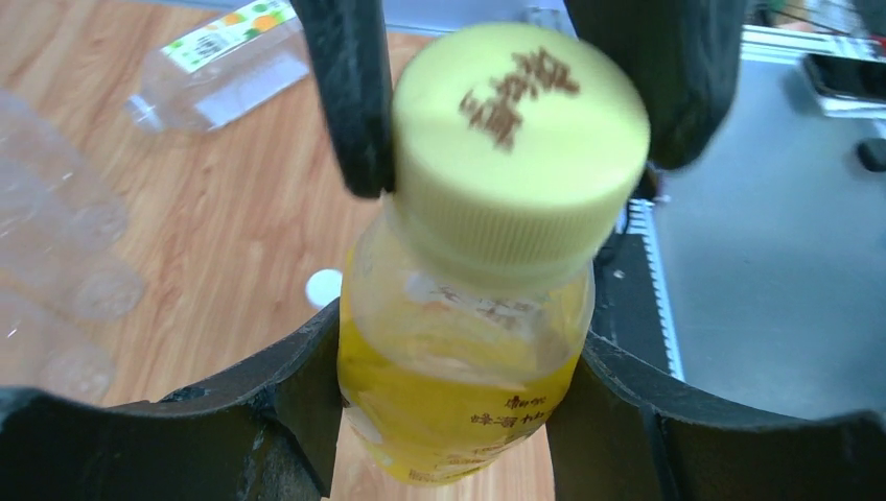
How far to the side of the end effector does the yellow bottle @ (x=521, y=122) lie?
Just about 0.010 m right.
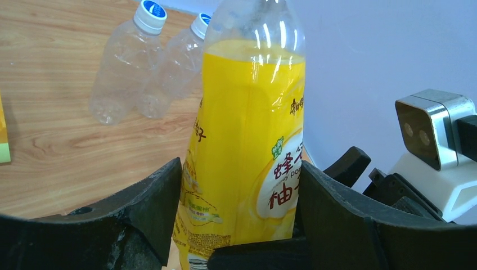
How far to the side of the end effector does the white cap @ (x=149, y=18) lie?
Just about 0.100 m left.
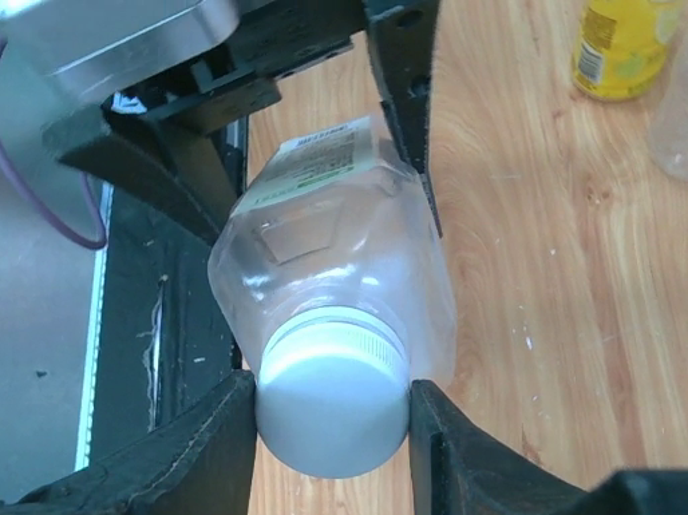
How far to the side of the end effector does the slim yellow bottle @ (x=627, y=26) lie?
Just about 0.181 m right.
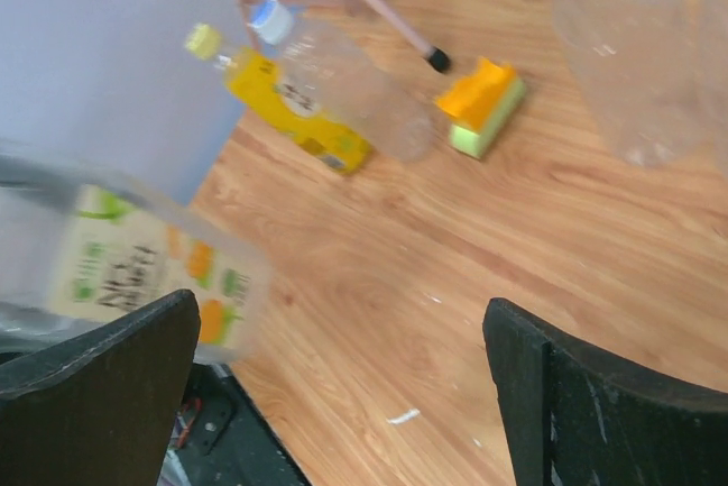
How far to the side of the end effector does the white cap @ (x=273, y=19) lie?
Just about 0.064 m left.
